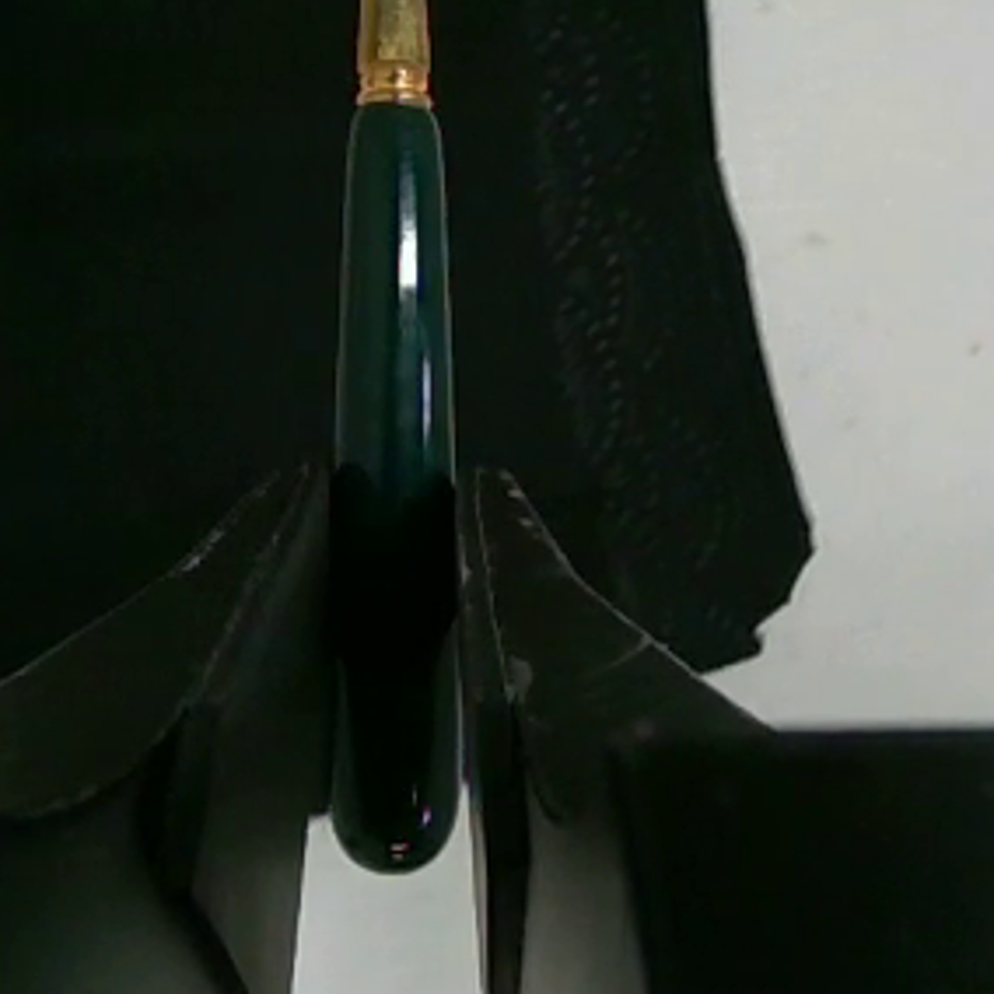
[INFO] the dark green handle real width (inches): 0.5
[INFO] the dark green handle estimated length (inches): 3.1
